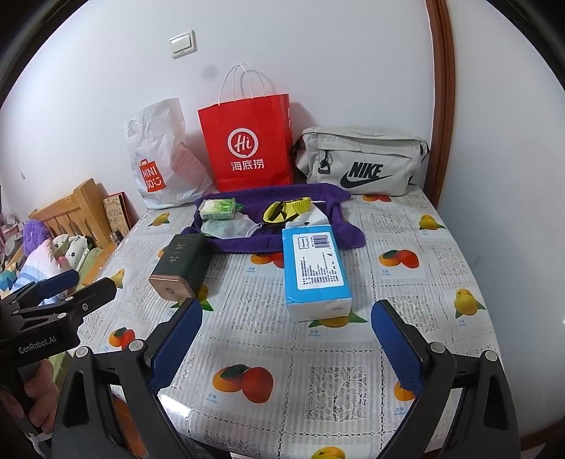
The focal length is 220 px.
1. Which way would a fan aimed from the blue tissue pack at the green tissue packet at (216,208) push the air, left or right as seen by the camera?
left
2. If the goal is to get the dark green tin at (181,266) farther from the photo's vertical midline, should I tap its left or right side?
right
3. If the green tissue packet at (216,208) and the blue tissue pack swapped places, which way would the green tissue packet at (216,208) have to move across the image, left or right?
right
4. With only the camera's flash lighting them and equally reflective surfaces, which should I tell someone will look dimmer, the blue tissue pack or the yellow-black pouch?
the yellow-black pouch
